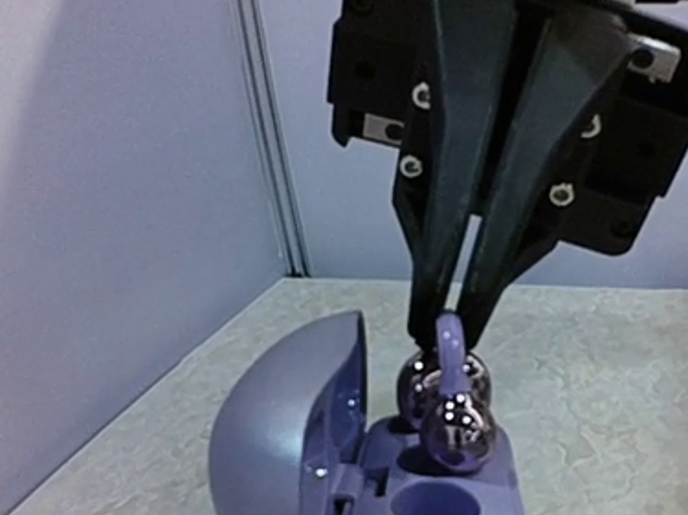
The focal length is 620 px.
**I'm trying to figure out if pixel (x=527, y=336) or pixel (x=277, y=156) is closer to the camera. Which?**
Pixel (x=527, y=336)

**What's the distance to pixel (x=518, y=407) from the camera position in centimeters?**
56.5 centimeters

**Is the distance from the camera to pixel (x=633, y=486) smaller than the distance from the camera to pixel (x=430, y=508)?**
No

